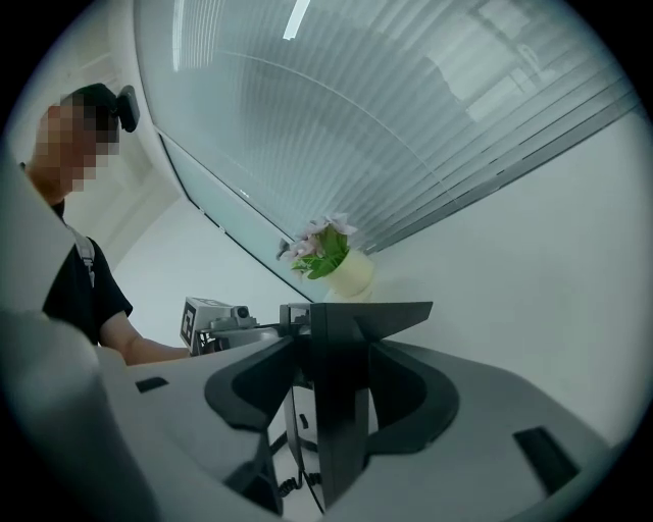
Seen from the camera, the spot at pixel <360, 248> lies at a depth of 20 inches.
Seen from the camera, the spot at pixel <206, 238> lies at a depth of 52 inches.
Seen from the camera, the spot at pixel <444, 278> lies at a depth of 8 inches.
